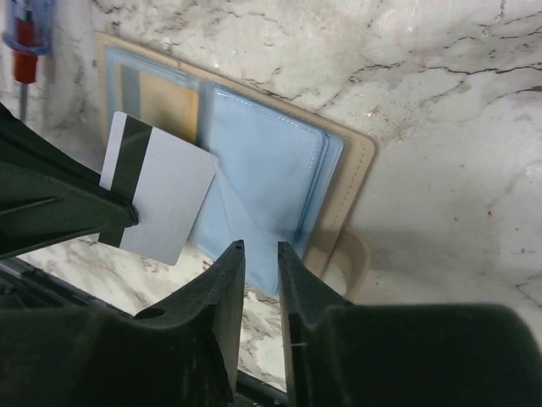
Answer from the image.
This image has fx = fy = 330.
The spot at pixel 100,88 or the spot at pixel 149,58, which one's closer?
The spot at pixel 149,58

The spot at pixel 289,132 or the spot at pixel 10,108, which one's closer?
The spot at pixel 289,132

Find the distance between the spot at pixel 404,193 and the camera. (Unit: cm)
13.0 cm

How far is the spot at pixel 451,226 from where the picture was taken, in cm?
12.5 cm

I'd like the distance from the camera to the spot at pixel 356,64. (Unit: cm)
12.1 cm

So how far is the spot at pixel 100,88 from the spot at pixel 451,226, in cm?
20.8 cm

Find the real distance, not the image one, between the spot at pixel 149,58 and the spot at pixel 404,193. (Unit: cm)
13.8 cm

